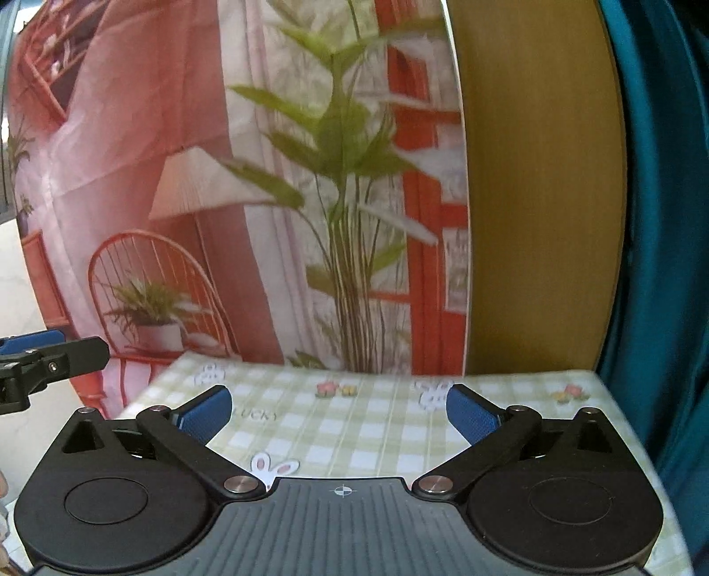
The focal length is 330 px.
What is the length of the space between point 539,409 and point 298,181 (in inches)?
22.45

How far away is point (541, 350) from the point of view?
1.949ft

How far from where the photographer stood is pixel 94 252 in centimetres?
66.8

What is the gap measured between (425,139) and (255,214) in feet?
1.068

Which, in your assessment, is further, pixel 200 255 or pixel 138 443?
pixel 200 255

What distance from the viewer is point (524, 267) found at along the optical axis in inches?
21.78

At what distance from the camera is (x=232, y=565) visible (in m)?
0.036

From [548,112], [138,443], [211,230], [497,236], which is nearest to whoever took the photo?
[138,443]

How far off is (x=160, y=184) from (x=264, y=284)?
304 mm

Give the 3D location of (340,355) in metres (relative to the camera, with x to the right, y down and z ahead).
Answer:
(0.004, 0.097, 0.707)

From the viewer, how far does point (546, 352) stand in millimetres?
590

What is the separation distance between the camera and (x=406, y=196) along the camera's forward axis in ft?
1.710

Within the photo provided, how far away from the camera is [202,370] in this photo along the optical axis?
2.334ft

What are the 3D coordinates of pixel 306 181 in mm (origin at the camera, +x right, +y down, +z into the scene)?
(-54, -219, 539)

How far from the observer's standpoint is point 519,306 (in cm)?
58.7

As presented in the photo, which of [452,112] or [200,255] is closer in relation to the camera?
[452,112]

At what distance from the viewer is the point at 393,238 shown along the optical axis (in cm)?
55.8

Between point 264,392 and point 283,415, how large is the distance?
8.5 cm

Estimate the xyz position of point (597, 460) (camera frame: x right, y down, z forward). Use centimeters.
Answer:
(5.8, 3.4, 5.2)

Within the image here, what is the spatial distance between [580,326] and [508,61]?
513mm

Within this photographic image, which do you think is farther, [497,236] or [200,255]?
[200,255]

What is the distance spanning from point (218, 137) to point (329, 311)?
39.9 centimetres

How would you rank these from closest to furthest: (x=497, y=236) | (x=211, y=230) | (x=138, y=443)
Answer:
(x=138, y=443) < (x=497, y=236) < (x=211, y=230)
